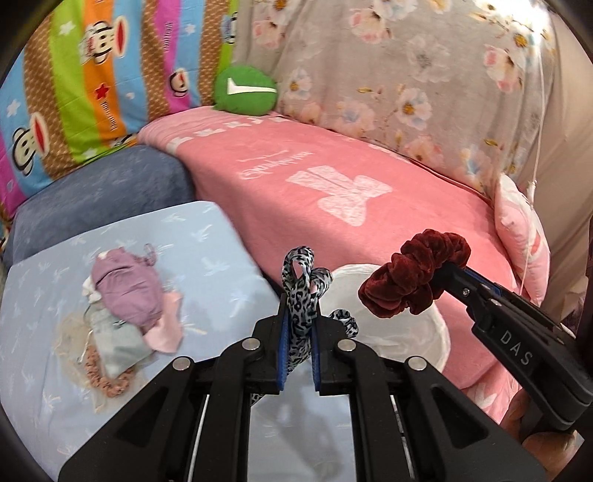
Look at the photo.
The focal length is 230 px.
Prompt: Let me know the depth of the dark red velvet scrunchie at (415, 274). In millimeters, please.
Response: 130

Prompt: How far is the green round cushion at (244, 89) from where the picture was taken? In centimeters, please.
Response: 97.1

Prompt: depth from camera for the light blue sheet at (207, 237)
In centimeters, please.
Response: 41.7

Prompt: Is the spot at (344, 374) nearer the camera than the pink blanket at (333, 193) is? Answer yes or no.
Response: Yes

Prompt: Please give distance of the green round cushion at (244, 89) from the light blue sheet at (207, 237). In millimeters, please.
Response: 971

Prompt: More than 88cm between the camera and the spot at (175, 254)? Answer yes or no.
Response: No

